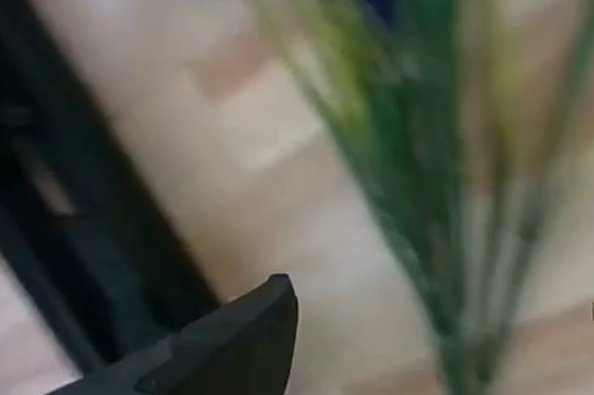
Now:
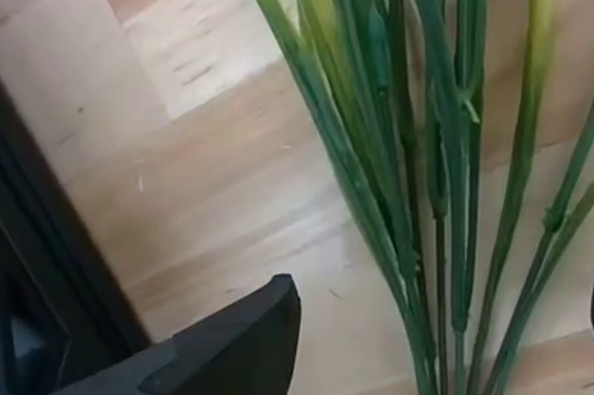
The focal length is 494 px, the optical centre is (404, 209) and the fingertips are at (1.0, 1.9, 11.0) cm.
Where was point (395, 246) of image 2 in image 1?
[417, 254]
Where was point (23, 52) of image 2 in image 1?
[143, 130]
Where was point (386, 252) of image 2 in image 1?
[409, 261]
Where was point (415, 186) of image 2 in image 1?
[425, 214]
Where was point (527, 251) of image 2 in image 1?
[512, 254]
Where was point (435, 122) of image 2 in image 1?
[433, 171]
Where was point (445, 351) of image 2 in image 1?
[457, 329]
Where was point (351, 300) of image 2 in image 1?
[390, 293]
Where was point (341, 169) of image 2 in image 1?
[374, 203]
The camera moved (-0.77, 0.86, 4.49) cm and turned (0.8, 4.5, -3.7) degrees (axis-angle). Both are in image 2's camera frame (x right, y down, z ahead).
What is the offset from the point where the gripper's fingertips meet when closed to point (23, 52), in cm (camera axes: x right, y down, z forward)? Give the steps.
In image 1: (143, 130)
Lens distortion: small
Corrected for the turn = (143, 130) rotated by (-0.8, -4.5, 3.7) degrees = (98, 115)
Shift in x = 98 - 23 = 75 px
Pixels from centre = 98 - 404 = -306 px
Depth = (focal length * move right - pixels from centre * move ahead) / shift = (494 * (-0.77) - (-306) * 4.49) / 75 = (-380.38 - (-1373.94)) / 75 = 993.56 / 75 = 13.2 cm
Right of the camera: about -10.3 cm
Down from the camera: about -4.3 cm
From the fingertips = (right, down, depth) - fingertips = (-10.3, -4.3, 13.2) - (1.0, 1.9, 11.0) = (-11.3, -6.2, 2.2) cm
If I closed now, would that point be between the fingertips? no
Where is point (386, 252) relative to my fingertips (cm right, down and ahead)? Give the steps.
In image 1: (409, 261)
Lens distortion: small
Corrected for the turn = (409, 261) rotated by (-0.8, -4.5, 3.7) degrees = (367, 267)
Shift in x = 367 - 386 = -19 px
Pixels from centre = 367 - 404 = -37 px
Depth = (focal length * move right - pixels from centre * move ahead) / shift = (494 * (-0.77) - (-37) * 4.49) / (-19) = (-380.38 - (-166.13)) / (-19) = -214.25 / (-19) = 11.3 cm
Right of the camera = (x - centre x) * depth / focal length = (386 - 404) * 11.3 / 494 = -0.4 cm
Down from the camera = (y - centre y) * depth / focal length = (252 - 209) * 11.3 / 494 = 1.0 cm
From the fingertips = (right, down, depth) - fingertips = (-0.4, 1.0, 11.3) - (1.0, 1.9, 11.0) = (-1.4, -0.9, 0.3) cm
If I closed now, would that point be between the fingertips? maybe
